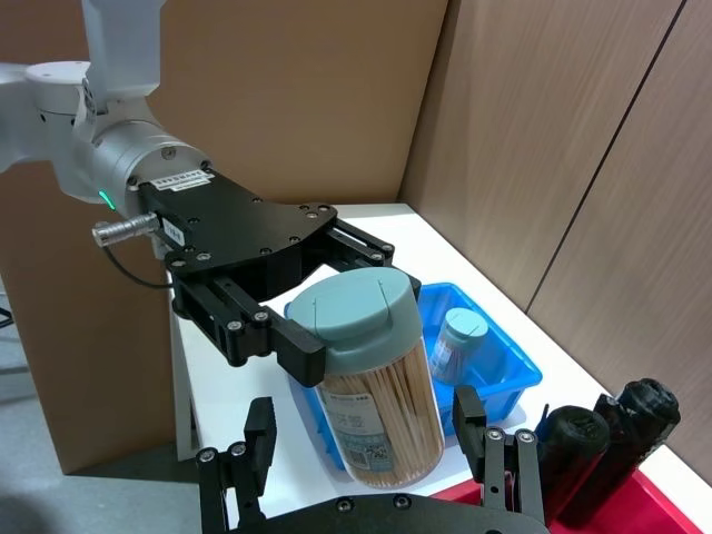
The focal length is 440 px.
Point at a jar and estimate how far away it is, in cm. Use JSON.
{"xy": [376, 397], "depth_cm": 15.9}
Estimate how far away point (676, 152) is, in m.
0.48
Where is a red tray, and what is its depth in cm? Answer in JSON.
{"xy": [639, 508], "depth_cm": 37.5}
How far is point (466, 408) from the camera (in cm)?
15.1
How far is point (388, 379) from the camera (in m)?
0.16
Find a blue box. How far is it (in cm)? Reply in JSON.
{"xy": [520, 375], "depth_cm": 48.0}
